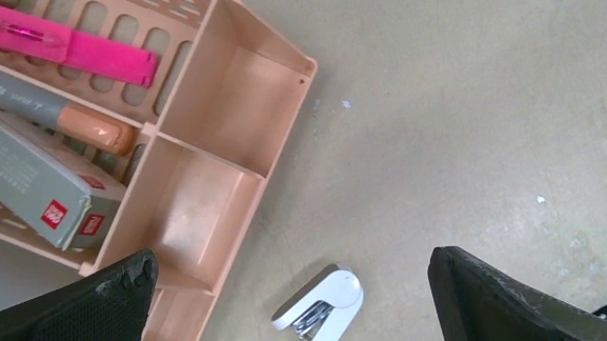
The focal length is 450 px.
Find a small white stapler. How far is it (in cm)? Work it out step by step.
Location: (320, 308)
Edges: (299, 337), (354, 277)
Apparent span = √((354 − 299)² + (337 − 277)²) = 81 px
Physical span ≈ 5.7 cm
Depth = focal length × physical span ÷ apparent span = 450 × 5.7 ÷ 81 = 31.7 cm
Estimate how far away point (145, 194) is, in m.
0.259
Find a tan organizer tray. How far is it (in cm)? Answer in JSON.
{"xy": [211, 118], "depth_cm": 32.2}
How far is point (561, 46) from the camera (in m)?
0.347
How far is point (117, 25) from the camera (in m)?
0.320
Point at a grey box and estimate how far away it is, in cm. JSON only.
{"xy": [51, 186], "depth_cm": 23.8}
